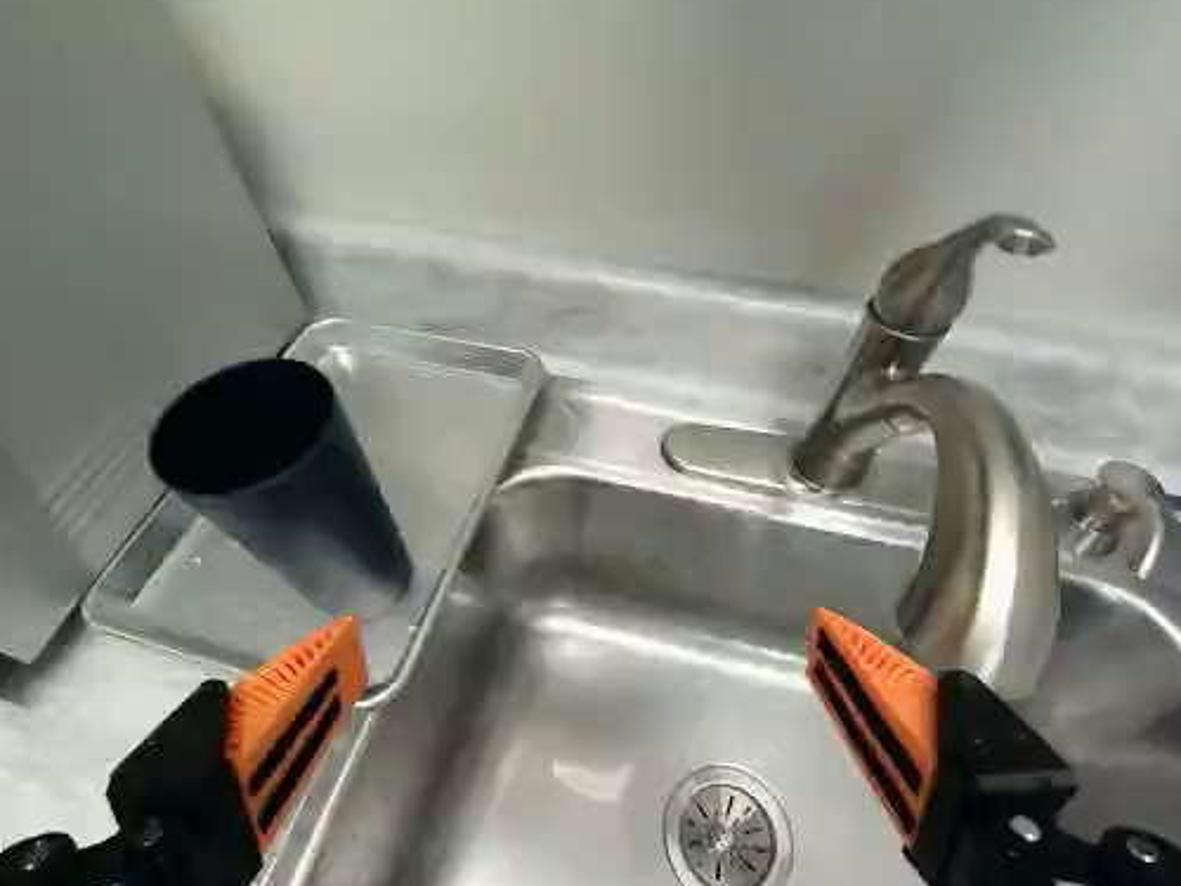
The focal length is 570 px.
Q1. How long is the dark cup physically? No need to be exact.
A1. 16 cm

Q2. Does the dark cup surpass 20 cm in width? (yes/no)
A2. no

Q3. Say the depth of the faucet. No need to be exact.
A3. 20 cm

